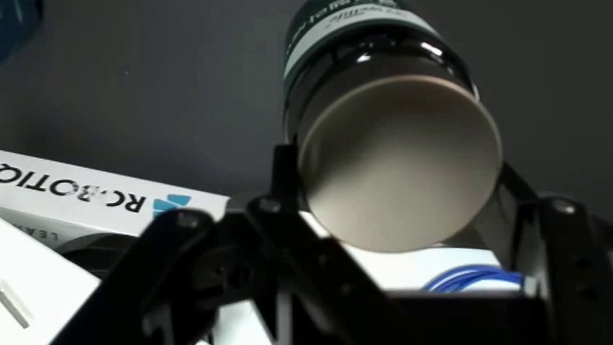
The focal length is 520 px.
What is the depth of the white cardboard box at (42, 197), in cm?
58.1
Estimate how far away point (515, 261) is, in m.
0.13
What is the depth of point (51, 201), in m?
0.55
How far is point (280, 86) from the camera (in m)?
0.55
